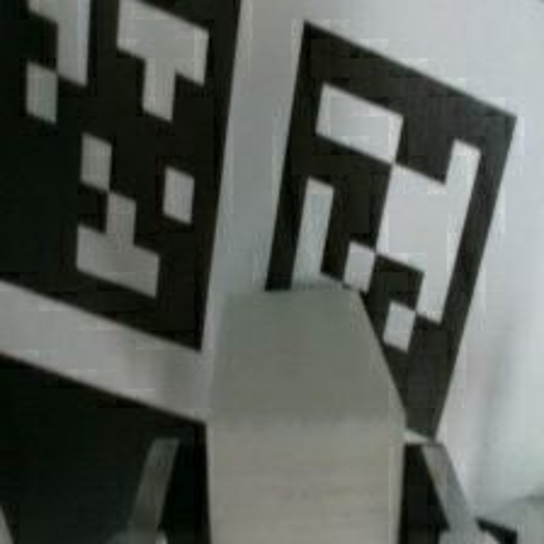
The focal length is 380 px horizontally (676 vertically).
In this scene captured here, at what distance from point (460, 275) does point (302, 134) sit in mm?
42

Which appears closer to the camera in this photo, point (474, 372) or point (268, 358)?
point (268, 358)

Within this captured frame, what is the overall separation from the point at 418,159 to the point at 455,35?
16mm

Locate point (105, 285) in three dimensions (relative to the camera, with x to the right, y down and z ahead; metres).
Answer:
(-0.040, 0.002, 0.091)

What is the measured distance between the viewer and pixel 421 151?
0.09 metres

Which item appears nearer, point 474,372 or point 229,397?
point 229,397

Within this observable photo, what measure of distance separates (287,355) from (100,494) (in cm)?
6.4

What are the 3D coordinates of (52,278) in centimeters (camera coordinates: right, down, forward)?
(-5.2, 0.1, 9.0)

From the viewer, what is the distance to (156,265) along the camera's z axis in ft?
0.29

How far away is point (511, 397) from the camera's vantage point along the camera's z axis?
9.8 cm

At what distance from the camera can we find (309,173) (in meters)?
0.09

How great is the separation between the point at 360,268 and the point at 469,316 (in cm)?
2.8

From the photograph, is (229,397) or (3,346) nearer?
(229,397)

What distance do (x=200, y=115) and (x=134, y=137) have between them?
1.5 centimetres

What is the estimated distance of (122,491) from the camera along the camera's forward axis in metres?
0.10

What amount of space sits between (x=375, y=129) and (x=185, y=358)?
0.05 metres

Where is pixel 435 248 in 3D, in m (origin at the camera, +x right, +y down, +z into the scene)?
(0.038, -0.002, 0.090)

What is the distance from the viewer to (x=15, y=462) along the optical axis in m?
0.10

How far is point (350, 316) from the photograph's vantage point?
7.6 cm

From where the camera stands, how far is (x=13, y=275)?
0.09 meters

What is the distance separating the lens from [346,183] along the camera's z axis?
0.09 metres
